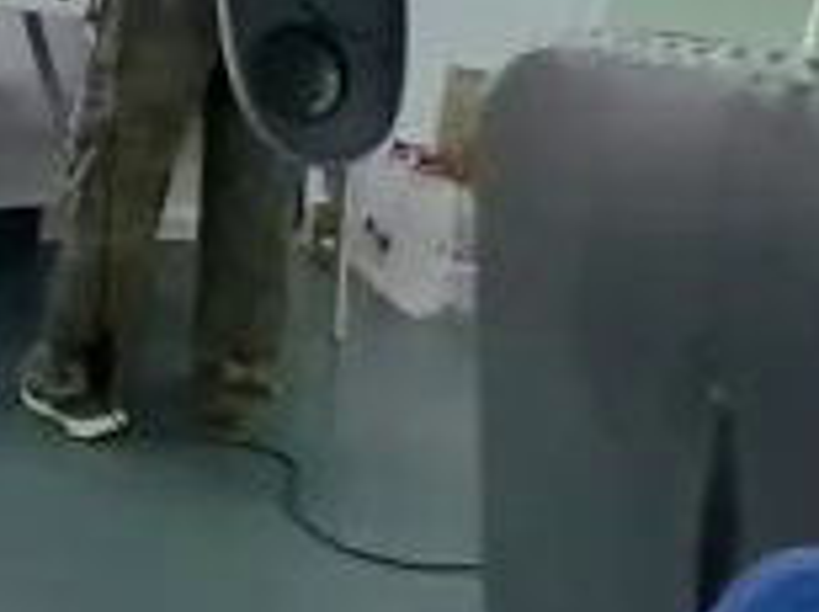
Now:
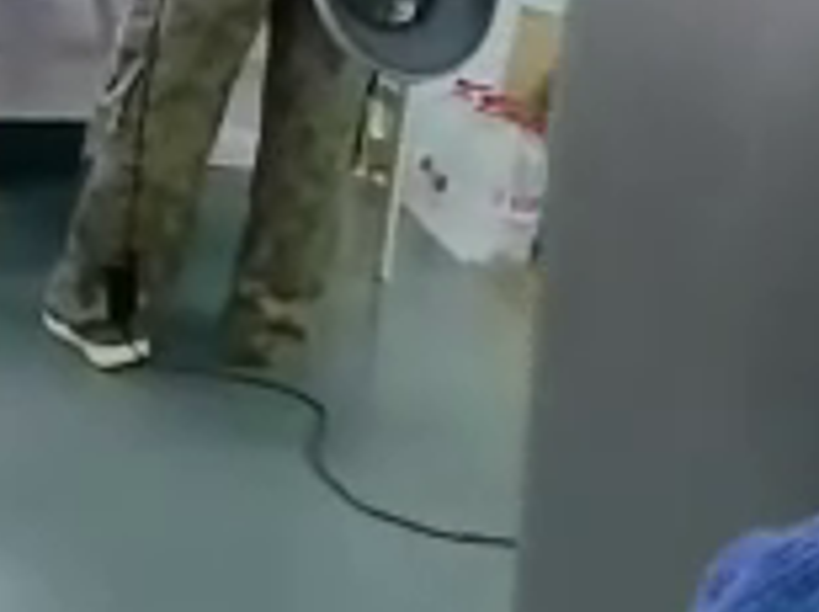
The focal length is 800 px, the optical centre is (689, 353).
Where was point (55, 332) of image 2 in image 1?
[34, 408]
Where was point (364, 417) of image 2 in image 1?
[332, 467]
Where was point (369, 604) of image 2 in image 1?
out of view
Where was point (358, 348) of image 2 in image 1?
[320, 404]
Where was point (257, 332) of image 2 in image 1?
[223, 395]
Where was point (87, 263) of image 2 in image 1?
[61, 340]
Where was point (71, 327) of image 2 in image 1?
[50, 402]
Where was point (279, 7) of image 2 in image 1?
[210, 101]
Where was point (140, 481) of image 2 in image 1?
[129, 541]
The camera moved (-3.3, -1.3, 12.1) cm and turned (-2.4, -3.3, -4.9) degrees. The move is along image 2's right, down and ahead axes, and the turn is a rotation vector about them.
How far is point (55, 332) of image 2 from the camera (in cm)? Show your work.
Match in image 1: (34, 408)
Lens distortion: too large to triangulate
Depth ≈ 123.0 cm
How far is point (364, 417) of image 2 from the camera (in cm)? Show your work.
Match in image 1: (332, 467)
Lens distortion: too large to triangulate
Depth ≈ 136.9 cm
